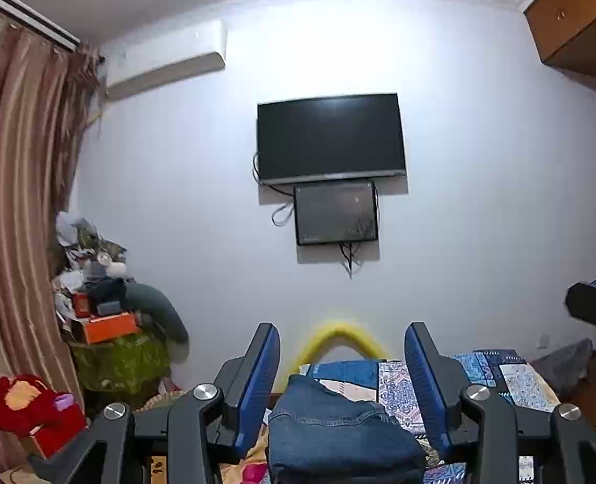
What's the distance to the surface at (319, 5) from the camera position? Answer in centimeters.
148 cm
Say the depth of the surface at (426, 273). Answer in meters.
1.49 m
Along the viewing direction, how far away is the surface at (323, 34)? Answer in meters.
1.49 m
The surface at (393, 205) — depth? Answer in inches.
59 in
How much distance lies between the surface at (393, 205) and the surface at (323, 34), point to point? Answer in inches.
40 in
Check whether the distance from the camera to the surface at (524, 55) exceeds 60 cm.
Yes
